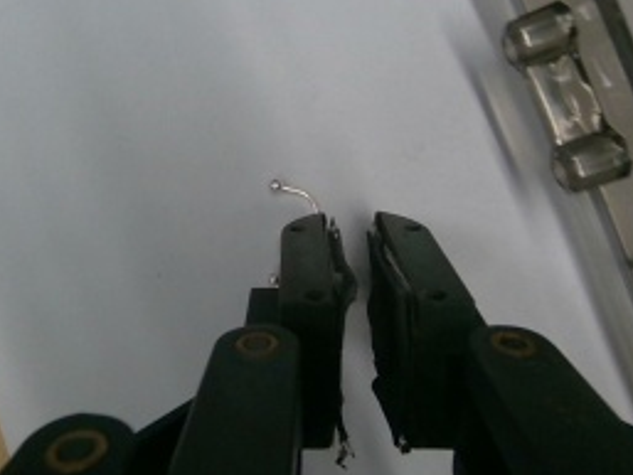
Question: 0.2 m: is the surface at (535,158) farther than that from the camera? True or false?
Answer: False

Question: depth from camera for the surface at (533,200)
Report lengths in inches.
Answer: Roughly 5 in

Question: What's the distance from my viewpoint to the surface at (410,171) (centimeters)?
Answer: Roughly 12 cm

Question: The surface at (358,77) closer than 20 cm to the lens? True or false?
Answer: True

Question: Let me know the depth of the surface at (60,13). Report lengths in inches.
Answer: Roughly 5 in

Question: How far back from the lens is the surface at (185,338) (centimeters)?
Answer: Roughly 12 cm

